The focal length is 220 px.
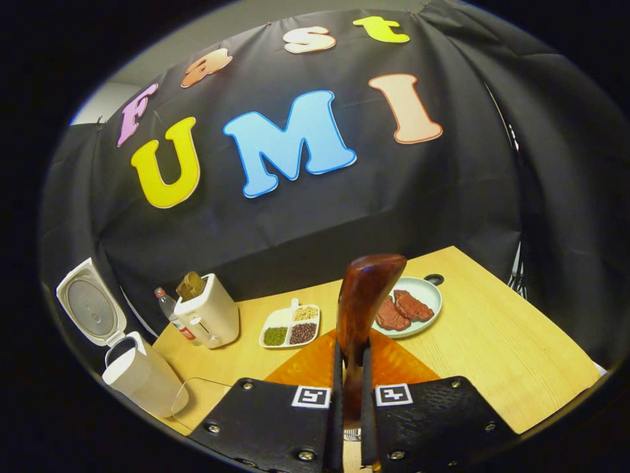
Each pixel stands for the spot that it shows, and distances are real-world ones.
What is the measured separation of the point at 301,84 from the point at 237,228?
544 millimetres

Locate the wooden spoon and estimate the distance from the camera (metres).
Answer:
[365,309], 0.089 metres

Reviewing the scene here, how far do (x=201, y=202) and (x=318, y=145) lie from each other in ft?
1.361

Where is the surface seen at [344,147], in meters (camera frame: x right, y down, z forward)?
(0.072, -0.279, 0.535)

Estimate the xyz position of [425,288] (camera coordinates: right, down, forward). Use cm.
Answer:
(24.8, 13.7, 42.1)

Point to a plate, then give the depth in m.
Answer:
(408, 286), 0.459 m

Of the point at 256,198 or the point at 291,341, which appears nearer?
the point at 291,341

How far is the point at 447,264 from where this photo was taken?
0.494 meters

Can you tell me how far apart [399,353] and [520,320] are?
359 millimetres

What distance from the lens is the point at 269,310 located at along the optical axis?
1.963ft

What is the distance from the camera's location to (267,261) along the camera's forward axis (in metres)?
0.651

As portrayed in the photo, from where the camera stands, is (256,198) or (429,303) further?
(256,198)

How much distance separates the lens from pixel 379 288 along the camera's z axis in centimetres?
8.4

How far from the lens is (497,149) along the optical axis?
0.414 metres

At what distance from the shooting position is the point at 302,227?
2.001 feet

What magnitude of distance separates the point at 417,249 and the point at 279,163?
1.655ft

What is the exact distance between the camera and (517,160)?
0.385m

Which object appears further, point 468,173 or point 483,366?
point 468,173

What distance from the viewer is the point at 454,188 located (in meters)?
0.514
